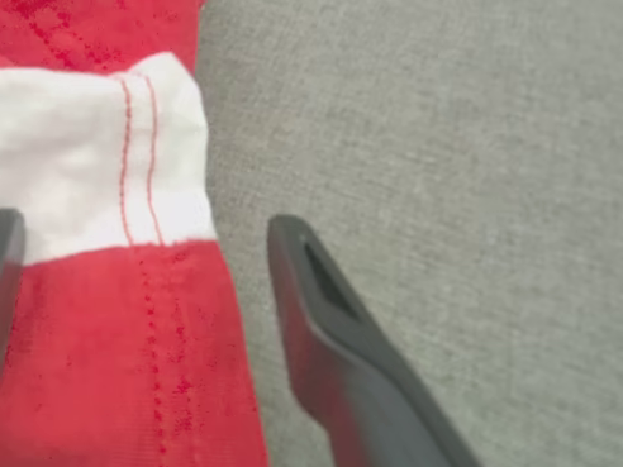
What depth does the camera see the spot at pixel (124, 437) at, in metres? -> approximately 0.097 metres
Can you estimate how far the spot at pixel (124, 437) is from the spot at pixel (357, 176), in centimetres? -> approximately 9.0 centimetres
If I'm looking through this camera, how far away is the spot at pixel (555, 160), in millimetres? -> approximately 181 millimetres
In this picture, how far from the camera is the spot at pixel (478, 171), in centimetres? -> approximately 17.2 centimetres
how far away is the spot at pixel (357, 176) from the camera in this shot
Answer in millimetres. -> approximately 161 millimetres
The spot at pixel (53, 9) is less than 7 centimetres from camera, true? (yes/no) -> no
